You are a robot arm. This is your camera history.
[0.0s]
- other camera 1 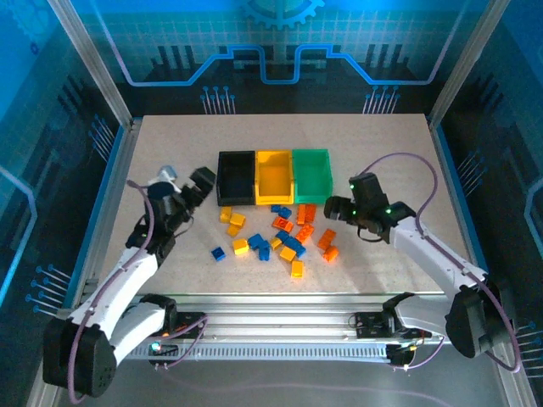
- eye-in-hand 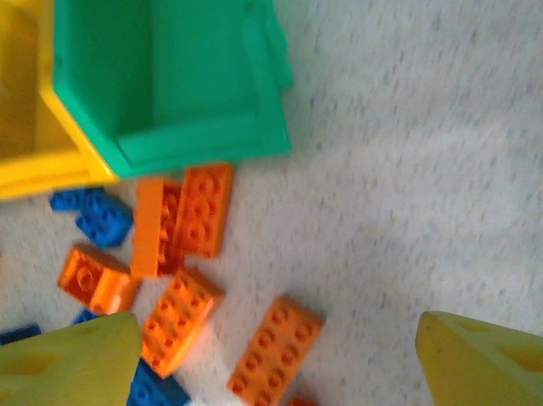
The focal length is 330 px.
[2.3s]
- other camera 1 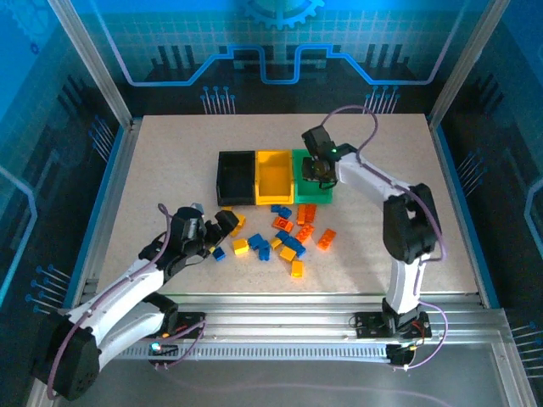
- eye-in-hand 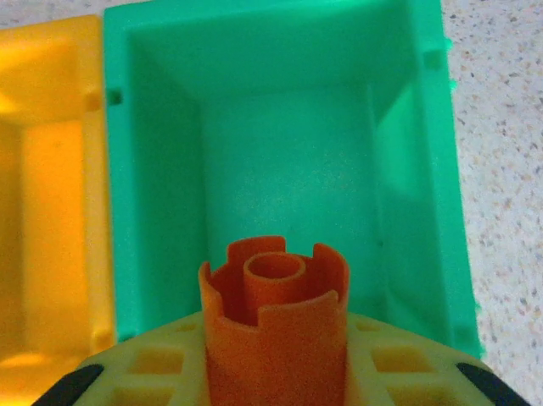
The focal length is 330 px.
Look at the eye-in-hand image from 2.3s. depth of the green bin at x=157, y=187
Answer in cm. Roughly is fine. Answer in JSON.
{"result_cm": 13}
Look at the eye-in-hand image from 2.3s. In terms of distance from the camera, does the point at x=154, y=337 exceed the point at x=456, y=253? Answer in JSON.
{"result": false}
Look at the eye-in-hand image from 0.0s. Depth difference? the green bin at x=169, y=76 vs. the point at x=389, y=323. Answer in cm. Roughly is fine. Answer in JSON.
{"result_cm": 6}
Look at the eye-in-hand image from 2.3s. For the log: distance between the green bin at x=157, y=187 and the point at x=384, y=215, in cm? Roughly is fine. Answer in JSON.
{"result_cm": 11}
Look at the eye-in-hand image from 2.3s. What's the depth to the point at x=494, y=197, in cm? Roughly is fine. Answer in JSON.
{"result_cm": 18}
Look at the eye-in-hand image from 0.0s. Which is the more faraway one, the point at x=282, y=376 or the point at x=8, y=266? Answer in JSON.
{"result": "point at x=8, y=266"}
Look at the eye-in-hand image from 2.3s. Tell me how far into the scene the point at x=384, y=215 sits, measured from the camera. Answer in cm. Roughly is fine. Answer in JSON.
{"result_cm": 17}
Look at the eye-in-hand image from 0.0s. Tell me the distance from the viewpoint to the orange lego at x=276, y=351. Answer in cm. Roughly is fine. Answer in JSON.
{"result_cm": 19}
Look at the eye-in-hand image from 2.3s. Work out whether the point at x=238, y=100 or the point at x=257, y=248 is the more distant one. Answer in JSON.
{"result": "point at x=238, y=100"}
